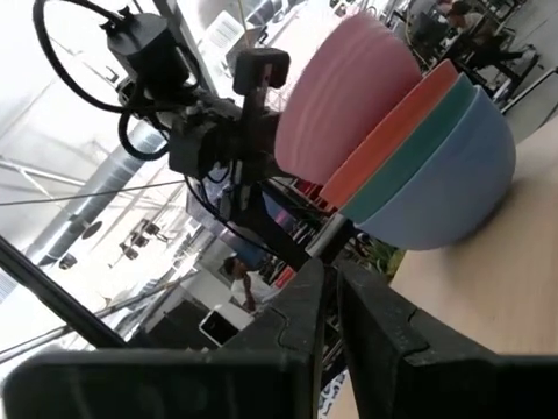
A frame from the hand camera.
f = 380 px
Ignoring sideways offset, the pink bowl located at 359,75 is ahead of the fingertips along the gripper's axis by 195 mm.
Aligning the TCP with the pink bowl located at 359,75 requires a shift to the right.
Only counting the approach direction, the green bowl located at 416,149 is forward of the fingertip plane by 163 mm.
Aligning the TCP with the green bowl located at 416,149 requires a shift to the right.
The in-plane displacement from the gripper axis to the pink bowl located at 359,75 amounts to 34 mm right and 53 mm up.
